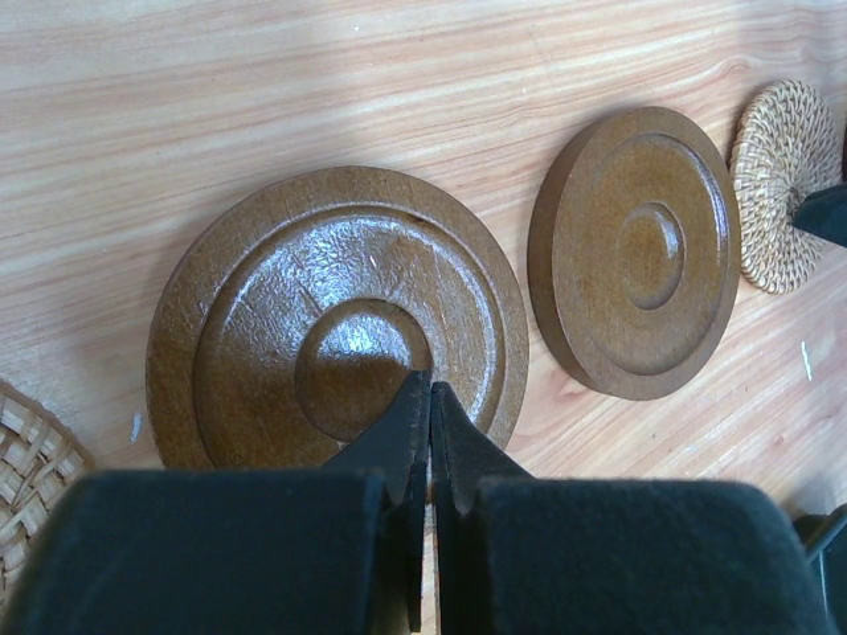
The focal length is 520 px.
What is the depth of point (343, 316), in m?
0.139
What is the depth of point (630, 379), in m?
0.192
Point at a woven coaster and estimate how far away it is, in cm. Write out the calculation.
Position in the image: (786, 151)
Edges: (776, 293), (792, 80)
Apparent span = sqrt((792 - 776)^2 + (293 - 80)^2) = 214 px
Physical span ≈ 10.0 cm
Depth = focal length * physical span / apparent span = 520 * 10.0 / 214 = 24.3 cm
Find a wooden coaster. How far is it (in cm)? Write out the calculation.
Position in the image: (633, 257)
Edges: (633, 111), (633, 398)
Apparent span = 398 - 111 = 287 px
Physical span ≈ 10.4 cm
Depth = focal length * physical span / apparent span = 520 * 10.4 / 287 = 18.8 cm
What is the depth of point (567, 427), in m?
0.196
